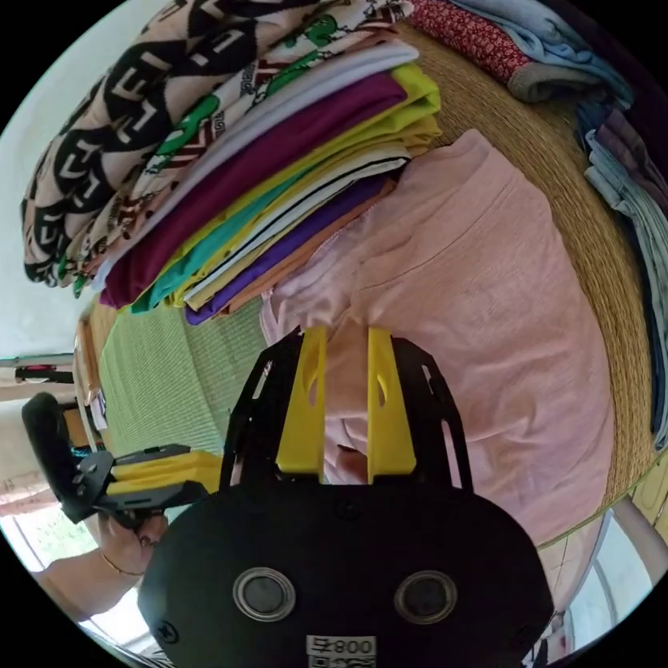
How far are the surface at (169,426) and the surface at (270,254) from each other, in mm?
about 477 millimeters
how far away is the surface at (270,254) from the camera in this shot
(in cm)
about 21.8 centimeters
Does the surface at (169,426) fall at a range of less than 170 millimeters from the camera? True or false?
false
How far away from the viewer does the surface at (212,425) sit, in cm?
about 34.1 centimeters
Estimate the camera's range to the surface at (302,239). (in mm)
about 204 millimeters
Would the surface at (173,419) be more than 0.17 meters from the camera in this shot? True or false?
true
